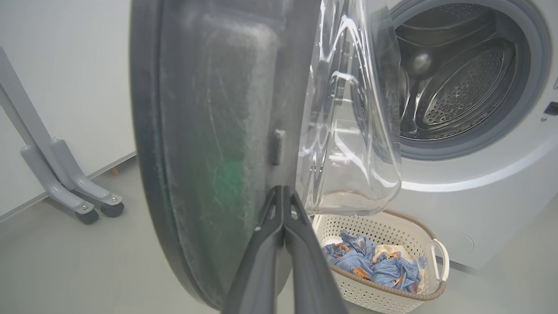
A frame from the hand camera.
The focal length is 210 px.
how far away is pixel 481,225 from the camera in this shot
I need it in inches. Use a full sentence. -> The depth of pixel 481,225 is 19.3 inches.
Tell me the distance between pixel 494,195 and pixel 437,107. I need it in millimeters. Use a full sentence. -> Taking depth into account, pixel 494,195 and pixel 437,107 are 229 millimeters apart.
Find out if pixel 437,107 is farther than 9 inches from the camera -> Yep
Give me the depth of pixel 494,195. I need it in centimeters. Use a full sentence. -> Relative to the camera, pixel 494,195 sits at a depth of 45.1 centimeters.
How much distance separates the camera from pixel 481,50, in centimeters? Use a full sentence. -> Pixel 481,50 appears at a camera distance of 36.0 centimeters.
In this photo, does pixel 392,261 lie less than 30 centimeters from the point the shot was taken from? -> Nope
